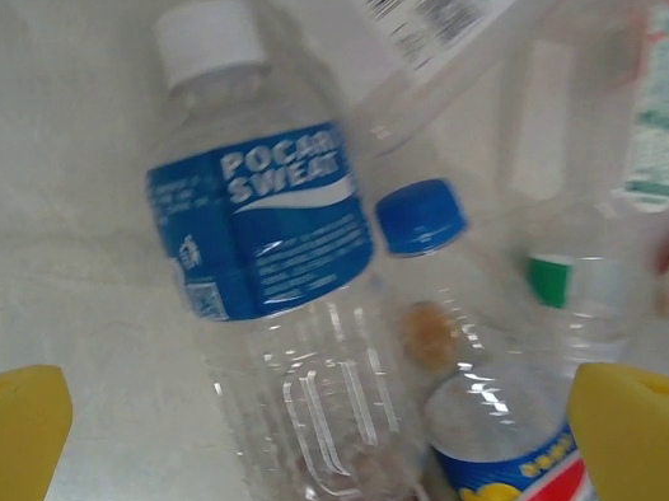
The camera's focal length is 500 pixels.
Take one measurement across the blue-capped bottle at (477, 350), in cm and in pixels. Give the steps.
Physical size ≈ 5.8 cm
Endpoints: (411, 372), (541, 331)
Apparent size = √((541 - 411)² + (372 - 331)²) = 136 px
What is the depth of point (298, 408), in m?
0.143
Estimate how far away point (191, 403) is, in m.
0.187
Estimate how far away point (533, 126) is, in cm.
24.3
